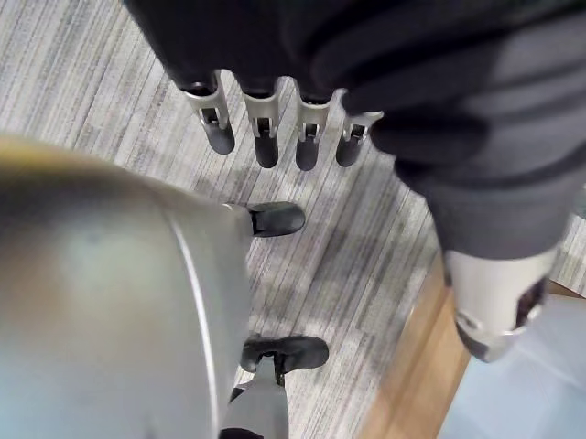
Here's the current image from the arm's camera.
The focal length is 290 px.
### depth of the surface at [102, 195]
It's roughly 0.102 m from the lens.

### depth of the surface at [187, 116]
It's roughly 0.508 m from the lens.

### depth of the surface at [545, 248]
It's roughly 0.061 m from the lens.

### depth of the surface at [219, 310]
It's roughly 0.135 m from the lens.

